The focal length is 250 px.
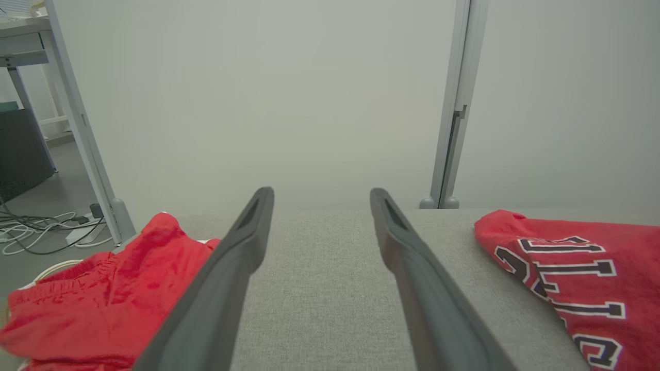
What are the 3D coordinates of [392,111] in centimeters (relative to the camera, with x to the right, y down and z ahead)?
(16.1, -17.6, 64.0)

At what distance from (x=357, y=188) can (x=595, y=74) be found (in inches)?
25.61

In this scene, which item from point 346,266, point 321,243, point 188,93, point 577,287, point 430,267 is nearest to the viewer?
point 430,267

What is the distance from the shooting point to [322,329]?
230mm

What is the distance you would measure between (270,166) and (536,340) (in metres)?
0.640

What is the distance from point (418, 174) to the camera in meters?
0.704

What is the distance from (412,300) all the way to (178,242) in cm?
35.3

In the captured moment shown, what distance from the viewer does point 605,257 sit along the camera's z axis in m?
0.192

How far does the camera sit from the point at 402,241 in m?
0.077

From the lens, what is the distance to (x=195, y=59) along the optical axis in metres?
0.613

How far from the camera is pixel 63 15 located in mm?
578

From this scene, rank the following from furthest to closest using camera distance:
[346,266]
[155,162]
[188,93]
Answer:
[155,162] > [188,93] > [346,266]

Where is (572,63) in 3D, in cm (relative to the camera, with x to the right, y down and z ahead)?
(57.8, -27.9, 57.0)

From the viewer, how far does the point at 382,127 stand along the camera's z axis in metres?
0.658

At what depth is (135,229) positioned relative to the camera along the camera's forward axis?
2.738 ft

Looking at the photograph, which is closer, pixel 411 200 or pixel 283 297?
pixel 283 297

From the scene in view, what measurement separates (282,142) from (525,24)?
0.639 metres

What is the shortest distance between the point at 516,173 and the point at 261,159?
28.09 inches

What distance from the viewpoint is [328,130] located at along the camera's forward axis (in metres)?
0.667

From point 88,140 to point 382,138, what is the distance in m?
0.861

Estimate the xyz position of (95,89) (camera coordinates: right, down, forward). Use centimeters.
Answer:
(-63.2, -24.4, 65.1)

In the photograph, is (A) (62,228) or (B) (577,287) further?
(A) (62,228)

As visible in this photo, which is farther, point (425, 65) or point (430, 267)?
point (425, 65)
